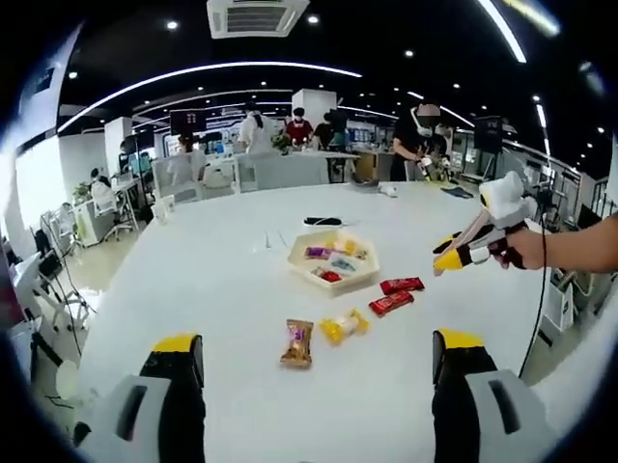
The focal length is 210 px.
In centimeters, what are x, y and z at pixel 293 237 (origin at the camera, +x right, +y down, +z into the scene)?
(-6.1, -0.4, 58.1)

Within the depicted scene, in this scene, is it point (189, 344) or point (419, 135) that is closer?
point (189, 344)

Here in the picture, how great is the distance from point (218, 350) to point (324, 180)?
113.5 cm

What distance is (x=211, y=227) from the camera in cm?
64.4

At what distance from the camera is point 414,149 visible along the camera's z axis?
1.446 metres

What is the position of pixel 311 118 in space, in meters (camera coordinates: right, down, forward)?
(-0.084, -3.410, 5.025)

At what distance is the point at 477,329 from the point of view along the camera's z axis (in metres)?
0.268

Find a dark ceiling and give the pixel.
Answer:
(406, 29)

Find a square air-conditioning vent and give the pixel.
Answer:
[256, 16]

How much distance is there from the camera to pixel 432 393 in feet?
0.615

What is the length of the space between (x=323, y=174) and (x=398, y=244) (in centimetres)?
81.1

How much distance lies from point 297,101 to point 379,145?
2.693 m

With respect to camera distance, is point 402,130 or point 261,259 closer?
point 261,259

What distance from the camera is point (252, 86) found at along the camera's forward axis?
4.159 m

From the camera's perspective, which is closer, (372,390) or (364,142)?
(372,390)

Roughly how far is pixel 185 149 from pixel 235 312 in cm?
209.4

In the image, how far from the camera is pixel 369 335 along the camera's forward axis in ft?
0.968

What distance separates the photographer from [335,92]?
488.3 centimetres

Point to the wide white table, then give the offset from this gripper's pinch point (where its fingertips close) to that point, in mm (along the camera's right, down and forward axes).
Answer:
(222, 280), offset (-197, 38, 281)

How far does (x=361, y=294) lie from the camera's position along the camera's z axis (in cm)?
38.1
